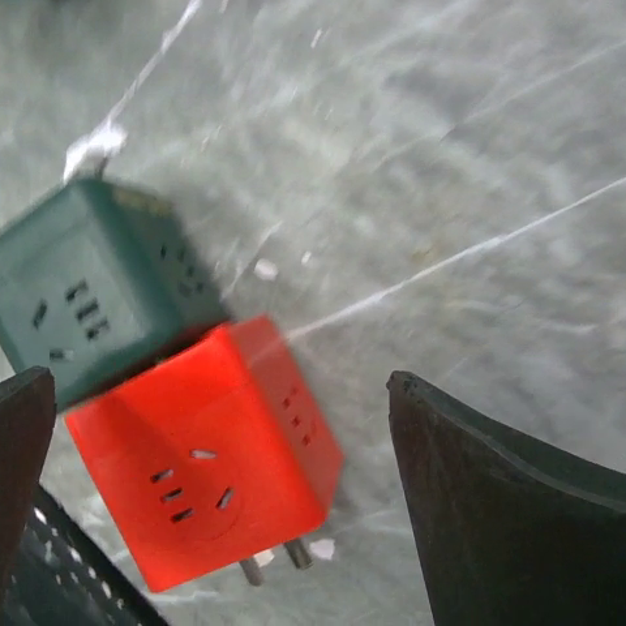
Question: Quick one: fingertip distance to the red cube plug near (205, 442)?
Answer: 19 mm

